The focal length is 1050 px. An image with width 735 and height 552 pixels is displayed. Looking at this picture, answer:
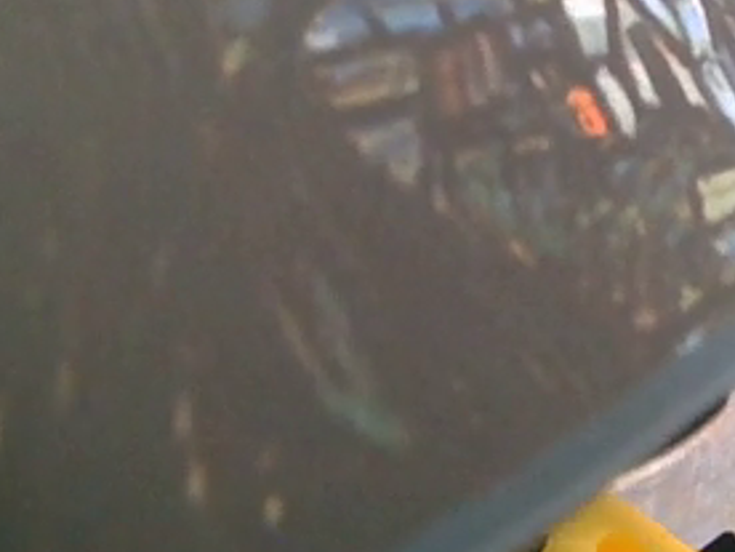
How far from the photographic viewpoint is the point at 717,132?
0.084m

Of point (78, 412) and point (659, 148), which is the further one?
point (659, 148)

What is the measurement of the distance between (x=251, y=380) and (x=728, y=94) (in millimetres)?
48

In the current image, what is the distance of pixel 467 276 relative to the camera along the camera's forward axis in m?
0.071

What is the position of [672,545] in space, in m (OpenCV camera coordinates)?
(0.024, 0.021, 0.083)

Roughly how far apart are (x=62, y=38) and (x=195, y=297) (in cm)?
1.7

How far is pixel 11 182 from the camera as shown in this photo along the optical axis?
0.059 metres

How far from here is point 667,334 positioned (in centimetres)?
7.8

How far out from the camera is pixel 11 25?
0.061m

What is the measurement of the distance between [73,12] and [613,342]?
0.142 ft

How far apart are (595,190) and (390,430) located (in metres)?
0.025

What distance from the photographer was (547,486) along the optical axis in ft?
0.237

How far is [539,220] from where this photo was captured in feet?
0.243

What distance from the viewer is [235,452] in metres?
0.061

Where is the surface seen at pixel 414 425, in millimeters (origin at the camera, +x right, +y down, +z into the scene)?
(3, 9, 67)

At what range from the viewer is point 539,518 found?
7.2cm

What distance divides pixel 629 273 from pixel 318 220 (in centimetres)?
2.5

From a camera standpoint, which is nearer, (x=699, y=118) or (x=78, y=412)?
(x=78, y=412)

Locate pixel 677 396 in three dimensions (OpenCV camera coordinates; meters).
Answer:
(0.023, 0.009, 0.078)

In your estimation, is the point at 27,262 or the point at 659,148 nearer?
the point at 27,262

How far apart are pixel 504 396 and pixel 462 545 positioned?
0.033 feet
